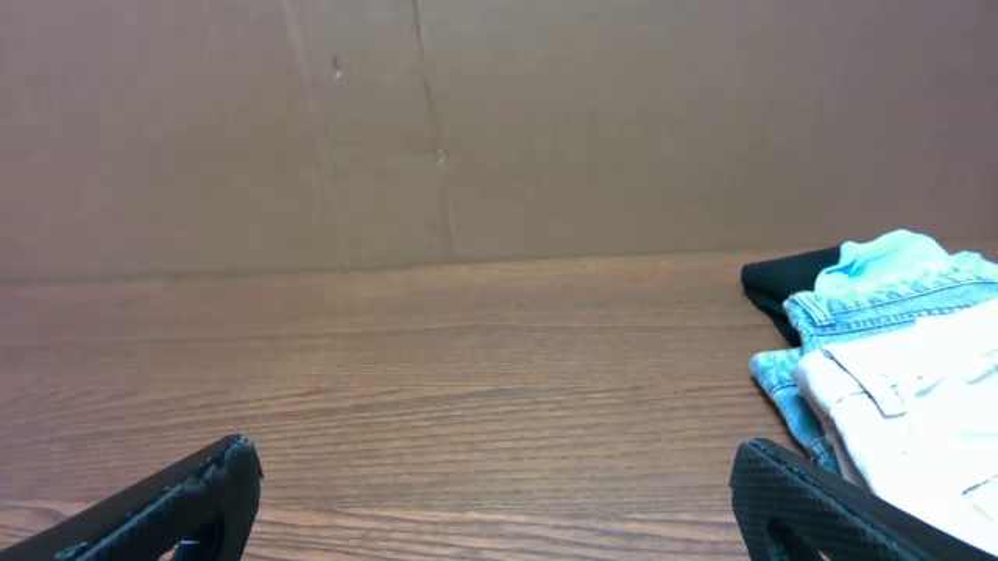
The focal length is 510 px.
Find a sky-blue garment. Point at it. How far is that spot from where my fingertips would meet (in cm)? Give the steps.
Where the fingertips would meet: pixel (493, 464), depth ≈ 9.5 cm
Sky-blue garment: pixel (902, 251), depth ≈ 43.6 cm
Ahead = object depth - fingertip depth = 43.6 - 9.5 = 34.1 cm
Right of the fingertips ≈ 35.5 cm
Down from the fingertips ≈ -5.8 cm
Total distance = sqrt(ahead^2 + right^2 + down^2) = sqrt(34.1^2 + 35.5^2 + (-5.8)^2) = 49.6 cm
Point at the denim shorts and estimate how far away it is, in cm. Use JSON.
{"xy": [875, 309], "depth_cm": 36.4}
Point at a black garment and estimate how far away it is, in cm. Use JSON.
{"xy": [777, 278], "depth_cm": 46.3}
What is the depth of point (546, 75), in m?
0.55
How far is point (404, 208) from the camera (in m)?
0.63
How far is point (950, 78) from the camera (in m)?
0.52
